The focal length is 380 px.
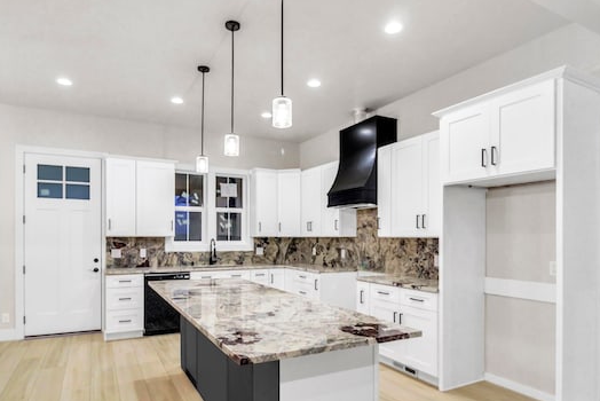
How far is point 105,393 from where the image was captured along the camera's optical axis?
10.1 ft

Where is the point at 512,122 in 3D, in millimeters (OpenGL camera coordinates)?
(1527, 562, -2850)

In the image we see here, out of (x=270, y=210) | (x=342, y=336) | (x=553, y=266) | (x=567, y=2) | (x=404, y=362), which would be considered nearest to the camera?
(x=342, y=336)

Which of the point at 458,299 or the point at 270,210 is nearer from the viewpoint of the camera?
the point at 458,299

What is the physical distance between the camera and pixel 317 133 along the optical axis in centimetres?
614

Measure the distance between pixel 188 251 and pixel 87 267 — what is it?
1.36 meters

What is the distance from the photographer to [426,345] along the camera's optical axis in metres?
3.40

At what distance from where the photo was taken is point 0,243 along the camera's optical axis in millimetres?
4553

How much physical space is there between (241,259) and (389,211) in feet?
9.22

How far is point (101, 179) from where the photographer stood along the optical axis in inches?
203

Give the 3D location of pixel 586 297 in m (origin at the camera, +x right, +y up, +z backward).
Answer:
(1.94, -0.66, -2.66)

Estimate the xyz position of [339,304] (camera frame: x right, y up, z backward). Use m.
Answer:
(0.50, -1.33, -4.90)

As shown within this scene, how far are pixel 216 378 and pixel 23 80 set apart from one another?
143 inches

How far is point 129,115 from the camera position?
201 inches

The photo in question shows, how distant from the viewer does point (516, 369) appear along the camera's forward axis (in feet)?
10.7

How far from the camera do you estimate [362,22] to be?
2.93 m

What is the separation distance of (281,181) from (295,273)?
4.90ft

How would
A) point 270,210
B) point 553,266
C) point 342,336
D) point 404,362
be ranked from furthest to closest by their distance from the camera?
point 270,210 > point 404,362 > point 553,266 > point 342,336

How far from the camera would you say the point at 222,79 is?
3980mm

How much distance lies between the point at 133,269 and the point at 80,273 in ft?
2.41

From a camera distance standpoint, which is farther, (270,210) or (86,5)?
(270,210)

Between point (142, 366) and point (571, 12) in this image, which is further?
point (142, 366)

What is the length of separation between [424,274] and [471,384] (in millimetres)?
1113
